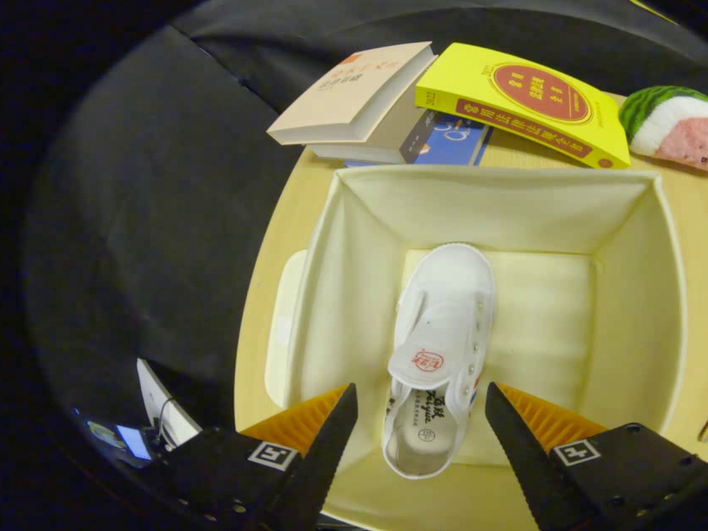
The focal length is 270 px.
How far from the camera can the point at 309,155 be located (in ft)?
1.506

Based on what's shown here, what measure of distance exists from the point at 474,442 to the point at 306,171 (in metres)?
0.495

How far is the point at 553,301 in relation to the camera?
19.6cm

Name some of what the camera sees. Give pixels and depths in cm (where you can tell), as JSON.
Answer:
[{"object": "beige book", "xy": [352, 91], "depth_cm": 27.8}, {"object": "cream fabric storage box", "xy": [637, 301], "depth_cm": 9.9}, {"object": "yellow book", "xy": [524, 103], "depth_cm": 19.7}, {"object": "watermelon-slice plush", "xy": [688, 133]}, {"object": "pale lid-like panel", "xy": [283, 326], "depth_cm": 32.5}]

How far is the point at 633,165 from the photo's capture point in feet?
0.588

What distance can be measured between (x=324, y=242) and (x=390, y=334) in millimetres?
131

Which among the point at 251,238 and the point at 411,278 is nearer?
the point at 411,278

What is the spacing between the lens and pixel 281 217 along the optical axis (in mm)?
418

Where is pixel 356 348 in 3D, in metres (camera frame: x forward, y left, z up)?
(0.188, 0.000, -0.068)

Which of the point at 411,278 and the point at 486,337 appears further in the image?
the point at 411,278

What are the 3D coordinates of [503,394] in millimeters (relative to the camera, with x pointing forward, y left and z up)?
(105, -70, -75)

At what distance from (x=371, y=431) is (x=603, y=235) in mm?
285

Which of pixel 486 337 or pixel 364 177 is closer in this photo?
pixel 364 177

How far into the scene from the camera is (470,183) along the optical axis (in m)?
0.136

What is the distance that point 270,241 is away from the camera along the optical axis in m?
0.405

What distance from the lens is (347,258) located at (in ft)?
0.569

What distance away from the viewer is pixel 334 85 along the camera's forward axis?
31.5 centimetres

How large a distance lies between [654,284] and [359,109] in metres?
0.316
